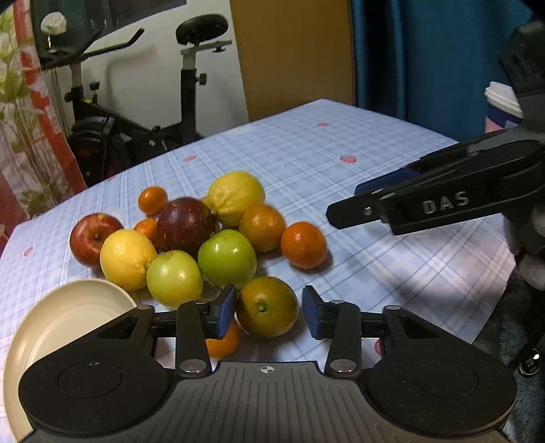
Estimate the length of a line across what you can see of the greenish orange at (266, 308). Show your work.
Actual span ≈ 3.6 cm
Edge pixels: (264, 337), (270, 276)
Span in pixels = √((270 − 264)² + (337 − 276)²) = 61 px
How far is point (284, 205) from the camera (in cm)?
29.1
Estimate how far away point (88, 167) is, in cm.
103.8
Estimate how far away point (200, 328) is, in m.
0.081
